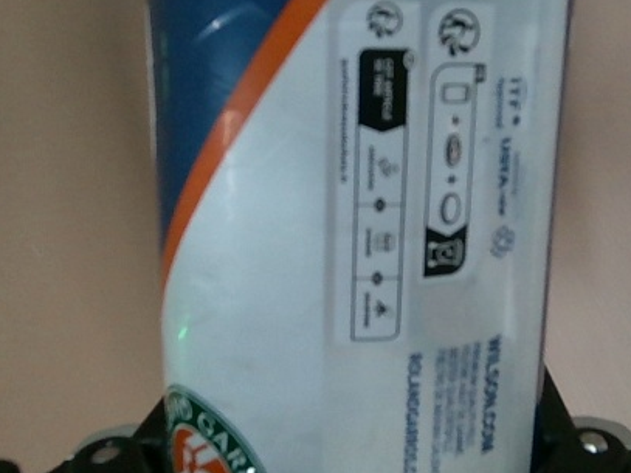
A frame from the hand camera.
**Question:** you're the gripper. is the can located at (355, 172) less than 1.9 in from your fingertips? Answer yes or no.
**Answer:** no

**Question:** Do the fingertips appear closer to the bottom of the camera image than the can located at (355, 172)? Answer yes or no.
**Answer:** yes

